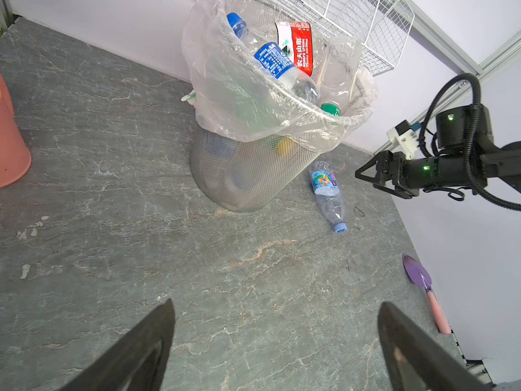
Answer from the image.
[INFO] left or right from the jaws to the round grey bag-lined bin located at (x=241, y=173): Left
[INFO] fingertip approach distance the round grey bag-lined bin located at (x=241, y=173): 0.288 meters
